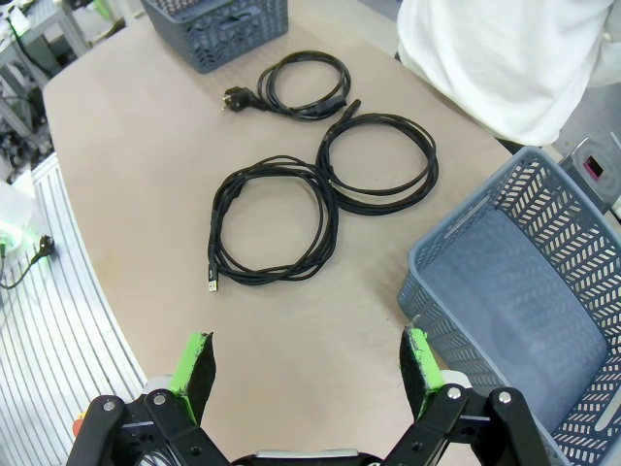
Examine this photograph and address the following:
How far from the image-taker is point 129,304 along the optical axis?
1.353 ft

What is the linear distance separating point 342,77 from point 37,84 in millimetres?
2098

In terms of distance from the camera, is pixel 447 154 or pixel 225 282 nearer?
pixel 225 282

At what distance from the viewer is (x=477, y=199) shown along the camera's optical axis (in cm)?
32.5

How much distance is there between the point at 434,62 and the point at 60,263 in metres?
0.80

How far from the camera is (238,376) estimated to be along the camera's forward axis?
14.74 inches

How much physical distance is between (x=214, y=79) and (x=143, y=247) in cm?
32.3

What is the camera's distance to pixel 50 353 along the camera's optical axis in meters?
0.53

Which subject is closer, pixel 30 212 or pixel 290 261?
pixel 290 261

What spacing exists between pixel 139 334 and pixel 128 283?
71 millimetres

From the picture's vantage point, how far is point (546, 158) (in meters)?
0.32

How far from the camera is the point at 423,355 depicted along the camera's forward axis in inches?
4.37

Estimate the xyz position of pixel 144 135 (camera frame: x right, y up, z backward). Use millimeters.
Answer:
(-277, 174, -521)

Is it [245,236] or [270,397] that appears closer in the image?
[270,397]

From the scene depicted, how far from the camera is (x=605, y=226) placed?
28.5 centimetres

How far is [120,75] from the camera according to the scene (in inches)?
23.46

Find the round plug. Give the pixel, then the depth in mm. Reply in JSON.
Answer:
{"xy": [233, 98], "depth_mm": 498}

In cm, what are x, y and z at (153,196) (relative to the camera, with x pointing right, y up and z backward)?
(-22.8, 6.3, -47.3)
